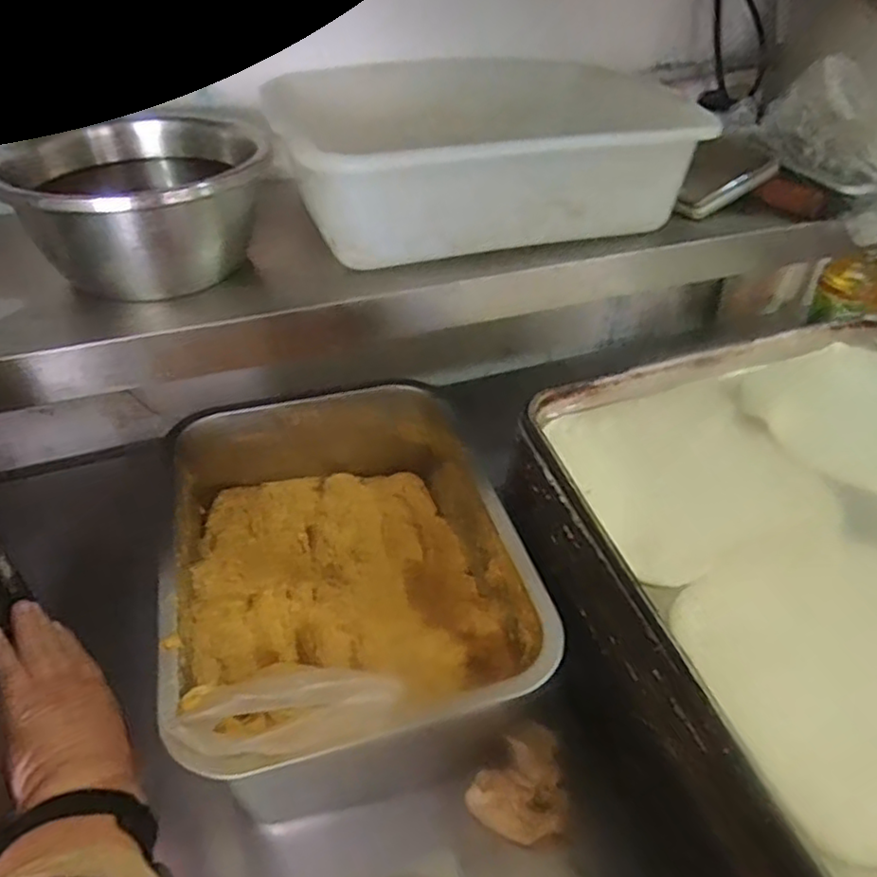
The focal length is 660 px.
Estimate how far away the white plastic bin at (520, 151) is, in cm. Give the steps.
Endpoints: (293, 178), (719, 122)
Real size: about 38.3 cm
Apparent size = sqrt((719 - 293)^2 + (178 - 122)^2) = 430 px
Depth = focal length * real size / apparent size = 660 * 38.3 / 430 = 58.8 cm
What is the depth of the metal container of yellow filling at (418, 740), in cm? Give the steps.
Endpoints: (352, 386), (352, 807)
Real size: about 35.6 cm
Apparent size = 807 - 386 = 421 px
Depth = focal length * real size / apparent size = 660 * 35.6 / 421 = 55.8 cm
